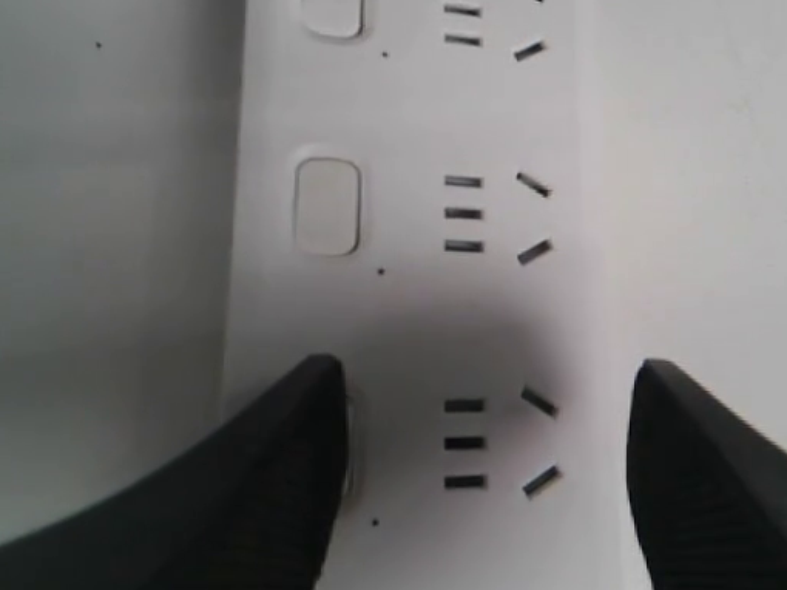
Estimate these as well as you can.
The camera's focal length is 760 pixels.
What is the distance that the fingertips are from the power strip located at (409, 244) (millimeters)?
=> 41 millimeters
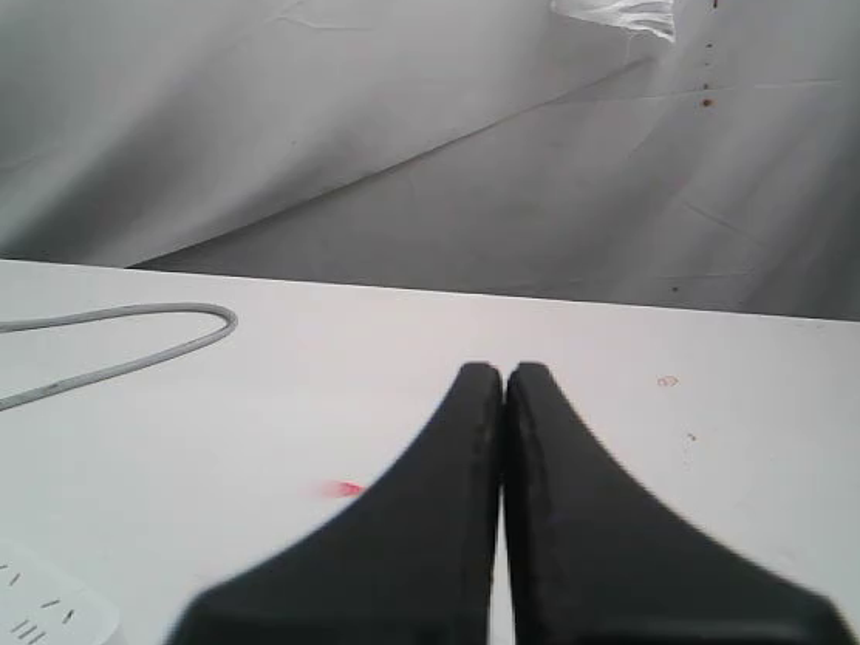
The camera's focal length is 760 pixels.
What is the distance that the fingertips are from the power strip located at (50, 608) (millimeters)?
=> 318 millimeters
